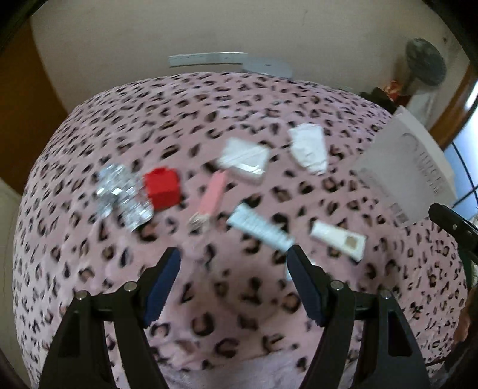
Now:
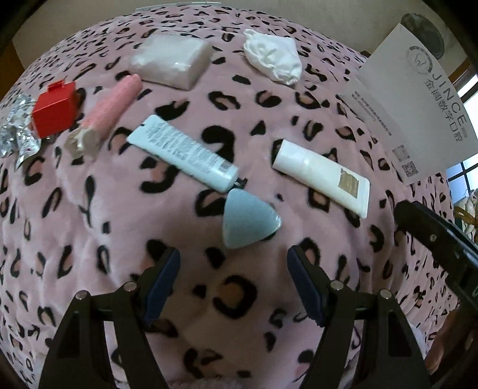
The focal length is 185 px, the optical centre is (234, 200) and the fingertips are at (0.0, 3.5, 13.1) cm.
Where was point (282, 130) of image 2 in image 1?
[314, 211]
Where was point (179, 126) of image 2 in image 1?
[259, 213]
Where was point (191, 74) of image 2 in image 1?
[261, 175]
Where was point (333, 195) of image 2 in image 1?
[341, 250]
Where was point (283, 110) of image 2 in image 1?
[315, 195]
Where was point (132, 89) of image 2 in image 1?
[224, 185]
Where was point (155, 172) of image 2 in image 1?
[250, 242]
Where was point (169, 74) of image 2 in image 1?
[246, 174]
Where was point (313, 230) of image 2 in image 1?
[331, 269]
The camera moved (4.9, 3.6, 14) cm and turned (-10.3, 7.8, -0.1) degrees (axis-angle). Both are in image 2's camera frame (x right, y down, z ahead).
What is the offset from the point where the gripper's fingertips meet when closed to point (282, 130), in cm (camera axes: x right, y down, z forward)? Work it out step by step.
In image 1: (314, 211)
Lens distortion: too large to triangulate
Depth ≈ 17.7 cm
Right of the camera ≈ 5.0 cm
Down from the camera ≈ -7.2 cm
Offset = (right, down, depth) - fingertips = (5.0, -7.2, 17.7) - (0.0, 3.5, 13.1) = (5.0, -10.7, 4.6) cm
Between the fingers? no
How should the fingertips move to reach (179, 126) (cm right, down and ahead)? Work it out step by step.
In image 1: (259, 213)
Lens distortion: too large to triangulate
Depth ≈ 15.3 cm
Right of the camera ≈ -5.0 cm
Down from the camera ≈ -6.8 cm
Offset = (right, down, depth) - fingertips = (-5.0, -6.8, 15.3) - (0.0, 3.5, 13.1) = (-5.0, -10.3, 2.2) cm
Between the fingers? no
